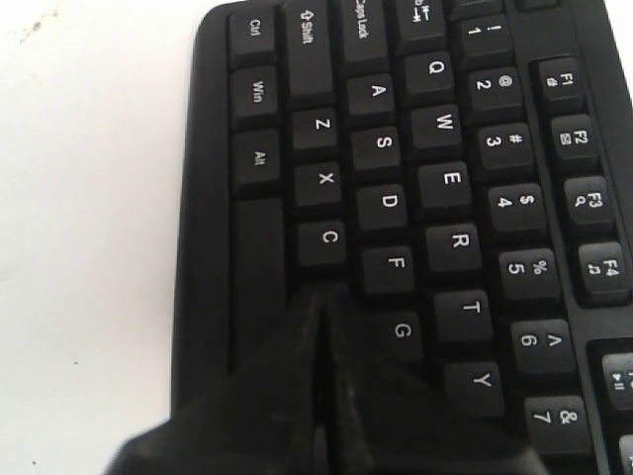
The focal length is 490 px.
the keyboard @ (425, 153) separation from fingertips	7.0 cm
